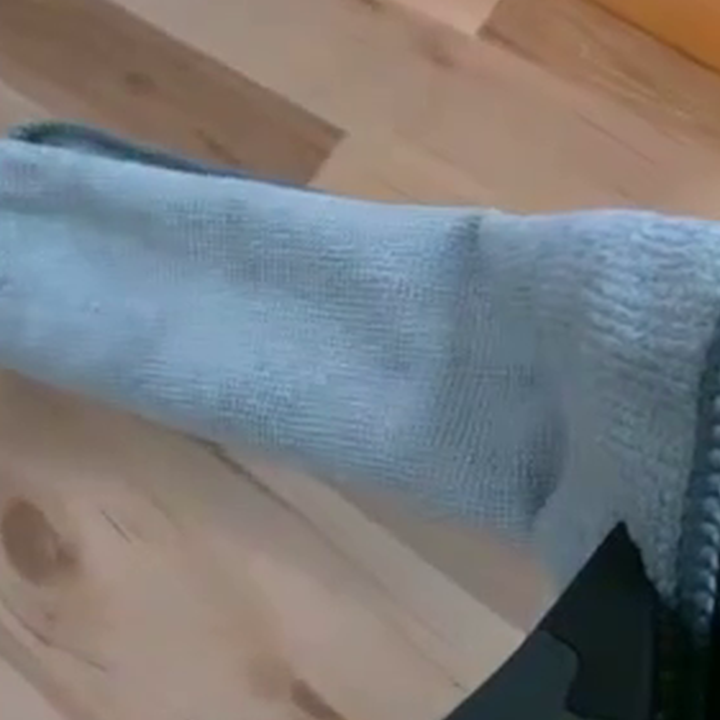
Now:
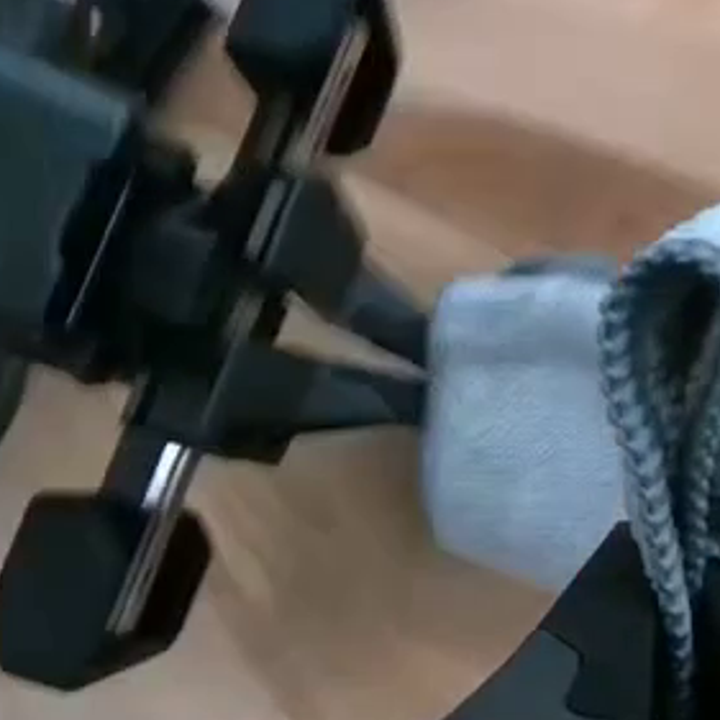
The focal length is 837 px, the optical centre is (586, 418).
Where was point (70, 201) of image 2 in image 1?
moved
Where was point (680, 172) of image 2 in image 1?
[180, 39]
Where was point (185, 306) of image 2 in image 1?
out of view
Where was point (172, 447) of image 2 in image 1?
out of view
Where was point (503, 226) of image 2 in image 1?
[28, 70]
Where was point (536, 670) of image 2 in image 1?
on the gripper
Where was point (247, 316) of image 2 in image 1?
out of view
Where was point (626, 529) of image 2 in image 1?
on the gripper
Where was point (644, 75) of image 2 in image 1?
out of view
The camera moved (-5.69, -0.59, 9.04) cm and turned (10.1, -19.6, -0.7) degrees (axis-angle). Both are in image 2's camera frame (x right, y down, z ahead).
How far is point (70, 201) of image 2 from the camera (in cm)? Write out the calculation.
Same point in image 1: it moved, so can't triangulate
Depth by eye ≈ 16.0 cm
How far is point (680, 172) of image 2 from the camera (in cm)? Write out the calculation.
Same point in image 1: (180, 39)
Lens distortion: small
Corrected for the turn = (180, 39) rotated by (-10.1, 19.6, 0.7) degrees = (510, 229)
Disparity in x = 510 - 680 = -170 px
Pixels from centre = 510 - 586 = -76 px
Depth = (focal length · move right - pixels from centre · move ahead) / disparity = (837 · (-5.69) - (-76) · 9.04) / (-170) = (-4762.53 - (-687.04)) / (-170) = -4075.49 / (-170) = 24.0 cm
